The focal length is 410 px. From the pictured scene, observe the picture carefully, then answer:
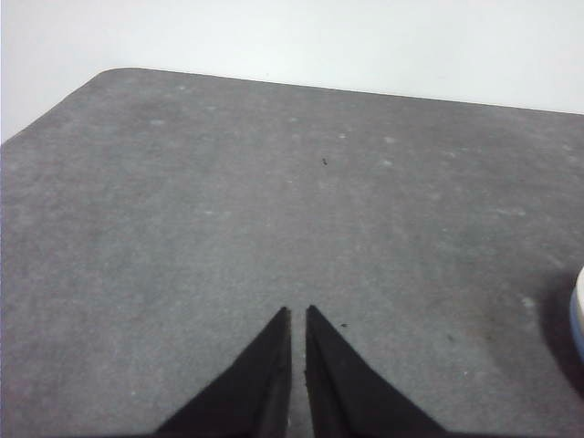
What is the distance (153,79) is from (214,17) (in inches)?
5.39

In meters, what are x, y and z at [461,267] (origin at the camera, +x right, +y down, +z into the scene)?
(0.136, 0.041, 0.349)

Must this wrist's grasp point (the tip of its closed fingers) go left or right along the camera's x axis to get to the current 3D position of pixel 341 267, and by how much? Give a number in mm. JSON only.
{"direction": "right", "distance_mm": 33}

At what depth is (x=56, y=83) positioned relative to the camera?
70.4cm

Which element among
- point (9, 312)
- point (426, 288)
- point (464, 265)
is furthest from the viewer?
point (464, 265)

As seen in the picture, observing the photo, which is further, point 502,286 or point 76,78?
point 76,78

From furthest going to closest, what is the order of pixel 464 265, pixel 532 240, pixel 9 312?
pixel 532 240 > pixel 464 265 > pixel 9 312

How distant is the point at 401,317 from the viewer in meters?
0.29

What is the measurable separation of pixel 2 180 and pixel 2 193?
0.085 ft

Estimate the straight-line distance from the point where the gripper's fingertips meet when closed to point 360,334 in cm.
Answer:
16.7

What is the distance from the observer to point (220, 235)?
349 mm

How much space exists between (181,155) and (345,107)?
29.9cm

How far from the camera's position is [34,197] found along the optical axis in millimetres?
367

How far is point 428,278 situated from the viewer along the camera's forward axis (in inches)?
13.11

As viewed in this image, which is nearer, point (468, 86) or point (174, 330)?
point (174, 330)

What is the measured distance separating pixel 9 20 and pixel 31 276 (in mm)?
564

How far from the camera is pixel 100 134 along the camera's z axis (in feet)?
1.58

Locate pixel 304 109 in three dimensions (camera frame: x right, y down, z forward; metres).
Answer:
(0.008, -0.168, 0.630)

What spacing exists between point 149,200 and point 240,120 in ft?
0.73

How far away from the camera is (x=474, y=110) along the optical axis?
70.3cm

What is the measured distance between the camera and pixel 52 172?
15.92 inches

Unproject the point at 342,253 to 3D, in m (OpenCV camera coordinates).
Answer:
(0.037, 0.028, 0.348)

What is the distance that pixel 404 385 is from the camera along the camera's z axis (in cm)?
25.0

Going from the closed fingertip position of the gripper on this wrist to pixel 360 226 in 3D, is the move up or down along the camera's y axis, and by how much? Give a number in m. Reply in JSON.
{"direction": "up", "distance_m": 0.023}

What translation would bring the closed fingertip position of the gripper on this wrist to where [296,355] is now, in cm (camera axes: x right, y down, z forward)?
(-0.3, 5.5, 13.6)

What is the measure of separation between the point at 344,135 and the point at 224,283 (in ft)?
1.07

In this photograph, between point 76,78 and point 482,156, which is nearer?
point 482,156
